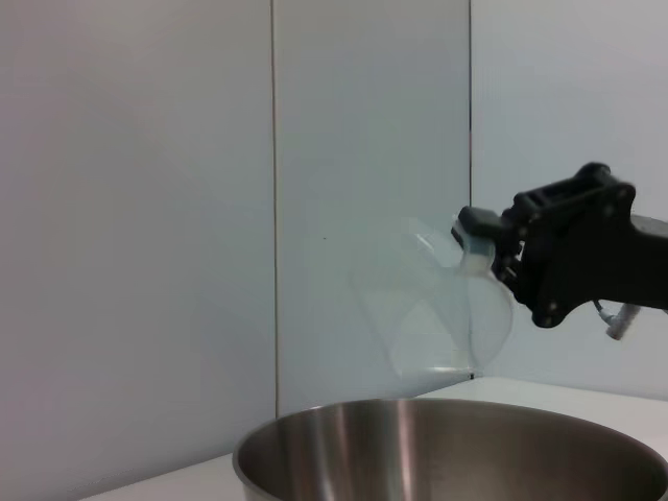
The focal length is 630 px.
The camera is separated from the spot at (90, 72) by 52.6 centimeters.
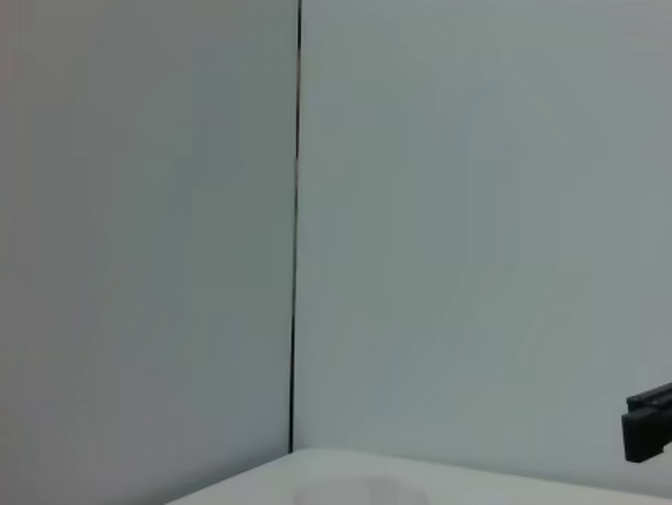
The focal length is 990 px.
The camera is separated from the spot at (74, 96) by 67.4 centimeters.
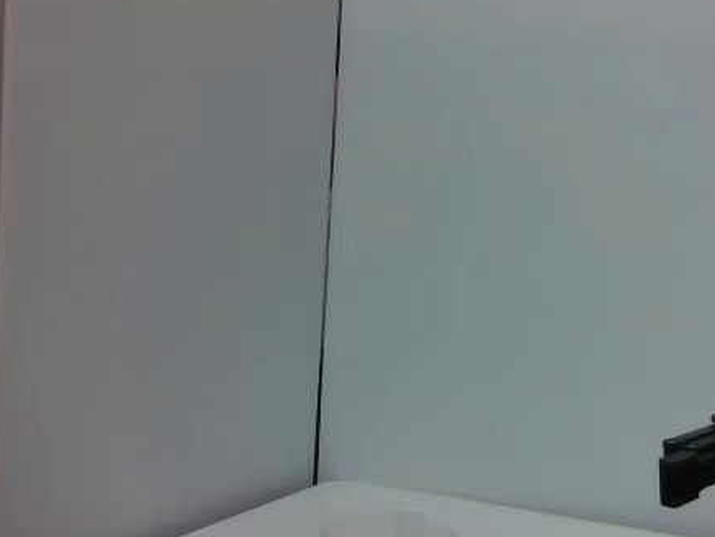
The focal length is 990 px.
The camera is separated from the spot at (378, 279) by 92.1 centimeters.
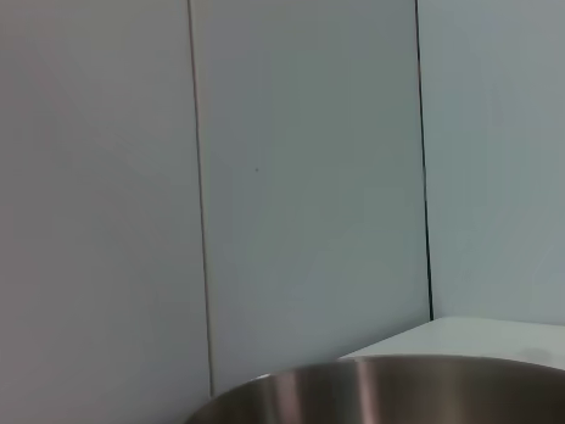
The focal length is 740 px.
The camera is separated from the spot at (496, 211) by 91.3 centimeters.
